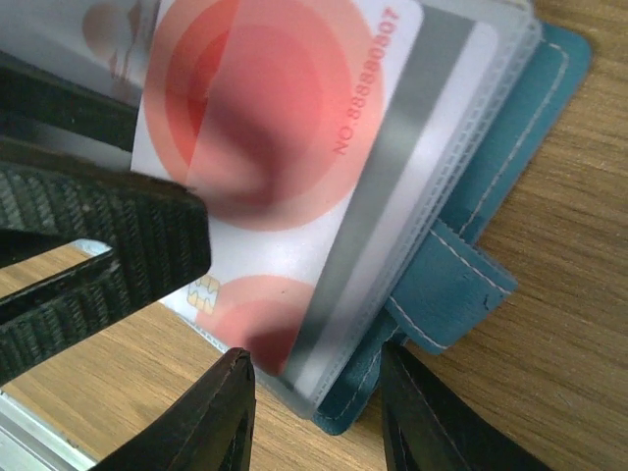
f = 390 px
range to the spot at pixel column 307, row 39 = 7 cm
measured depth of the spot at pixel column 281, row 279 = 9 cm
the spot at pixel column 437, row 161 distance from the spot at pixel column 547, row 334 = 5 cm
the spot at pixel column 538, row 220 distance from lens = 8 cm
estimated depth of the spot at pixel column 537, row 249 = 8 cm
Distance (the spot at pixel column 133, row 27, the spot at pixel column 307, row 39) = 5 cm
